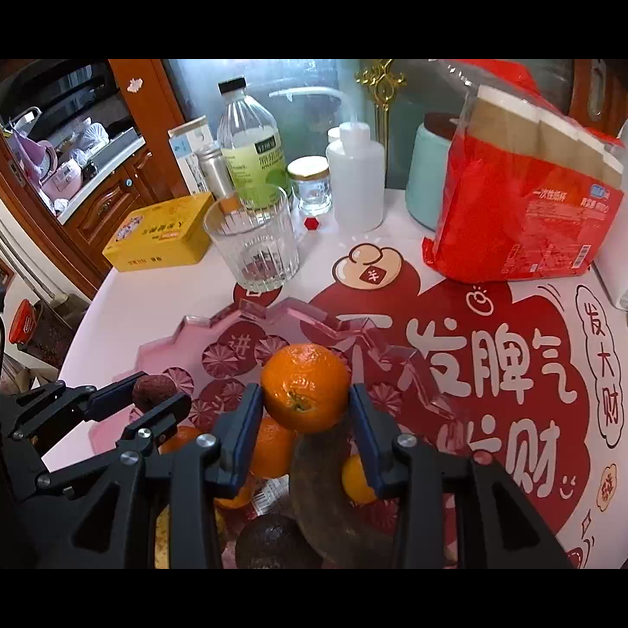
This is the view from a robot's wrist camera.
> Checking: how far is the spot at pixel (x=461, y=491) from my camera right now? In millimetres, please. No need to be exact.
By my estimate, the spot at pixel (x=461, y=491) is 62 millimeters from the camera.
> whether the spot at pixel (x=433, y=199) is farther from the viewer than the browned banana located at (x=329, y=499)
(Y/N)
Y.
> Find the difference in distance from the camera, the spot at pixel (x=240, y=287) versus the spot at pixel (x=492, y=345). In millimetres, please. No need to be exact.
The depth gap between the spot at pixel (x=492, y=345) and the farther spot at pixel (x=240, y=287) is 74 millimeters.
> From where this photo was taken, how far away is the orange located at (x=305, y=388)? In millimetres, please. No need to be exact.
The orange located at (x=305, y=388) sits 108 millimeters from the camera.
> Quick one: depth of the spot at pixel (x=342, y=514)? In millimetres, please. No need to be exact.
The distance from the camera to the spot at pixel (x=342, y=514) is 119 millimeters.
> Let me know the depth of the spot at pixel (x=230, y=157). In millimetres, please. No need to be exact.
The spot at pixel (x=230, y=157) is at a depth of 260 millimeters.
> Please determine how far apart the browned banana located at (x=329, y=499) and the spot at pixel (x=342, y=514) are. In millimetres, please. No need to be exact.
Going straight from the browned banana located at (x=329, y=499) to the spot at pixel (x=342, y=514) covers 13 millimeters.
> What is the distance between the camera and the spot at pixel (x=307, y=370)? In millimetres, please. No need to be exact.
From where the picture was taken, the spot at pixel (x=307, y=370) is about 112 millimeters away.
